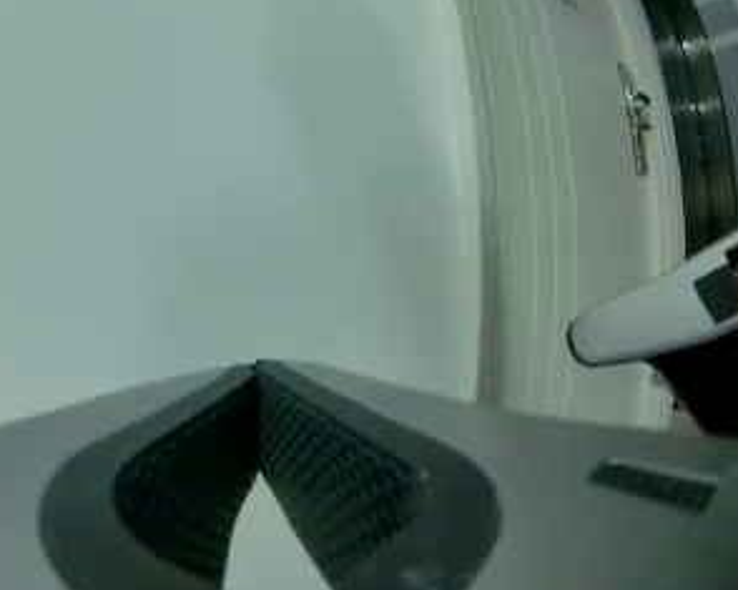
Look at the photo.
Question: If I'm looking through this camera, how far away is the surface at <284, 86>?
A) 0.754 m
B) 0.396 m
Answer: B

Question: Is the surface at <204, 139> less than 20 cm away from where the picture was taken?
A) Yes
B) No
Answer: B

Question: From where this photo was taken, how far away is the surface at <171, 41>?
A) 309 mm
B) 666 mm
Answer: A

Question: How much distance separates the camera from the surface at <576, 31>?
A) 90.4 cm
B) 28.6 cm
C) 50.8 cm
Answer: A

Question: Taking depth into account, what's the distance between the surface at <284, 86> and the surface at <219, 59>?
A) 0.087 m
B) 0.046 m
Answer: A

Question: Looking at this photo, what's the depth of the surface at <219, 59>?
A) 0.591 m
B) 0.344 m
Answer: B

